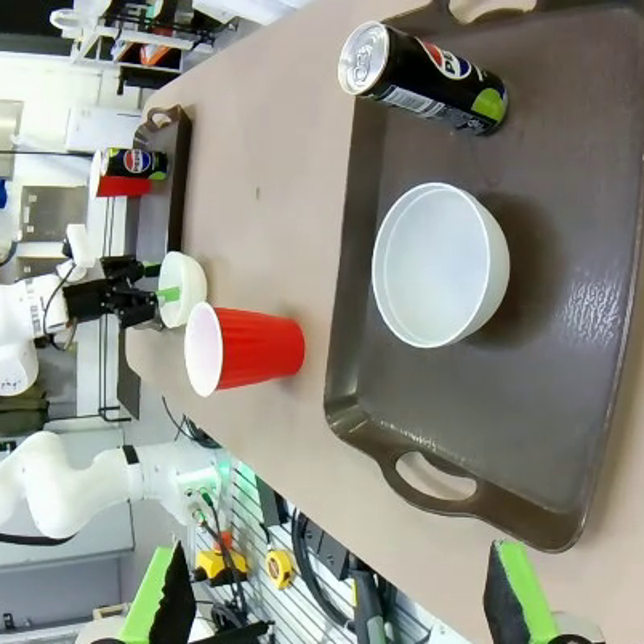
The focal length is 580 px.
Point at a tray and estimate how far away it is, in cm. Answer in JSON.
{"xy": [508, 407], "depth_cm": 40.3}
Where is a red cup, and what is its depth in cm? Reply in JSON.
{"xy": [234, 348], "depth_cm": 57.1}
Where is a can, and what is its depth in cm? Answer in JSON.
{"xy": [391, 68], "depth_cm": 31.1}
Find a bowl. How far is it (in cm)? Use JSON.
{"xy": [441, 257], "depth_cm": 43.0}
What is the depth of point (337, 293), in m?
0.522
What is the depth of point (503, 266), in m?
0.364
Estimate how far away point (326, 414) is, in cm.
54.9
